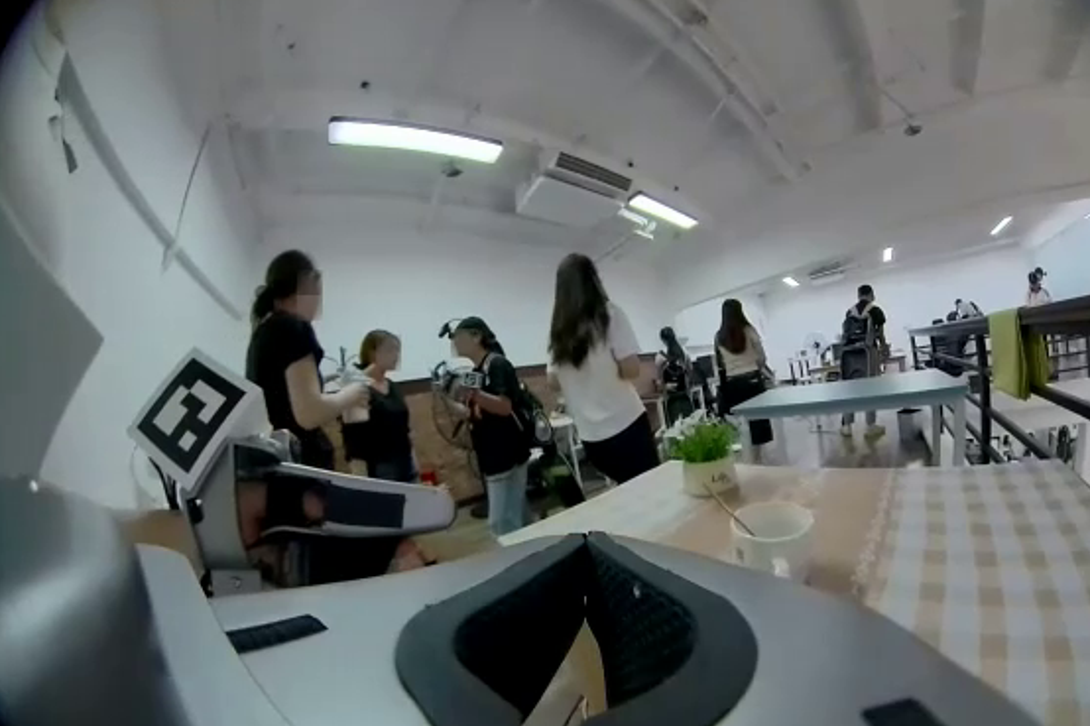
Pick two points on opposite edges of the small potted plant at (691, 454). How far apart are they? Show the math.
Physical size ≈ 13.7 cm
Opposite edges: (669, 454), (732, 454)
Apparent size = 732 − 669 = 63 px
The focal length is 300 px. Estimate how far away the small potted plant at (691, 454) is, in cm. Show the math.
Depth = focal length × physical size / apparent size = 300 × 13.7 / 63 = 65.2 cm
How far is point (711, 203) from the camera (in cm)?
366.5
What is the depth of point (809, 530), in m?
0.26
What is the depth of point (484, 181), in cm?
248.6
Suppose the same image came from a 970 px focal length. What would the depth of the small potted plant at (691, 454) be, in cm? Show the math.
Depth = focal length × physical size / apparent size = 970 × 13.7 / 63 = 210.9 cm
